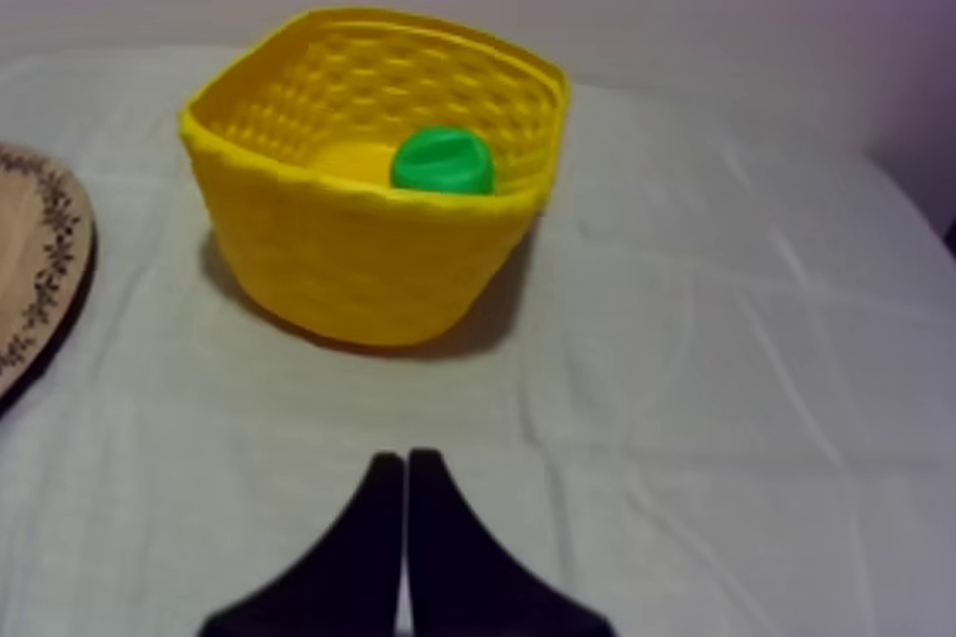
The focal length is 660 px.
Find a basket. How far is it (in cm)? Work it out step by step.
Position in the image: (368, 260)
Endpoints: (185, 142), (542, 207)
Span in pixels = sqrt((542 - 185)^2 + (207 - 142)^2) = 363 px
Physical span ≈ 16.1 cm
Distance from the camera = focal length * physical span / span in pixels = 660 * 16.1 / 363 = 29.3 cm
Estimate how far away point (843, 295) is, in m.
0.454
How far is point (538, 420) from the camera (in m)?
0.326
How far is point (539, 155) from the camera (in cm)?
34.8
